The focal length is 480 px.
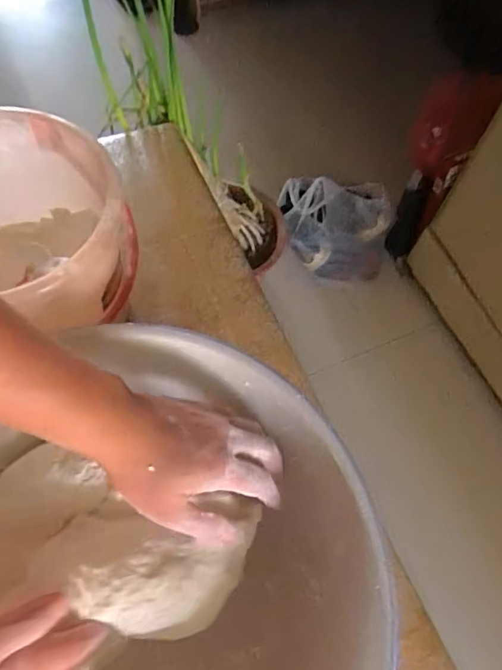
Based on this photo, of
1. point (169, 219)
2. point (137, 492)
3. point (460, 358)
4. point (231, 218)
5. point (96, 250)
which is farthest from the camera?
point (460, 358)

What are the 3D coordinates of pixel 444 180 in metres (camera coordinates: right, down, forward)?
(0.396, -0.317, 0.976)

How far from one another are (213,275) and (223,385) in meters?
0.21

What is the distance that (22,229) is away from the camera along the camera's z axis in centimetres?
53.3

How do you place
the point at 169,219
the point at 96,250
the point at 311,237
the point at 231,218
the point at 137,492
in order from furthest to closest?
the point at 311,237 → the point at 231,218 → the point at 169,219 → the point at 96,250 → the point at 137,492

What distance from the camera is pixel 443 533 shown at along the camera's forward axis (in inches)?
41.54

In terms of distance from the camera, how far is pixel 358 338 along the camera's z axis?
3.679ft

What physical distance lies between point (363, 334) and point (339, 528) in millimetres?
796

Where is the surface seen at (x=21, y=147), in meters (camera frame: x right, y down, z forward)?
(-0.216, -0.176, 0.447)

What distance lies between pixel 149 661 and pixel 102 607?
5.80 inches

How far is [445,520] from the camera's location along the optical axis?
3.475 feet

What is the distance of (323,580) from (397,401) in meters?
0.79

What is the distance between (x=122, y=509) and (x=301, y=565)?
0.522ft

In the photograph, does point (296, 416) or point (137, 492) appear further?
point (296, 416)

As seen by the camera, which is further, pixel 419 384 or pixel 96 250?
pixel 419 384

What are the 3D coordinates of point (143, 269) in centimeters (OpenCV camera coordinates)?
(-13.4, -8.1, 59.4)

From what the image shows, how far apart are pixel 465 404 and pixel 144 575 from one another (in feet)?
3.32

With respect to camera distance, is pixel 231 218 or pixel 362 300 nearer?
pixel 231 218

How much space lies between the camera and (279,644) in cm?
39.1

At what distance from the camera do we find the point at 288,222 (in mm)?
1060

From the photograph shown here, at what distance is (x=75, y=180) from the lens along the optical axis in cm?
48.3

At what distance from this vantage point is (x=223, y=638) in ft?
1.39

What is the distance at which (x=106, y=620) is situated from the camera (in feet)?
1.10
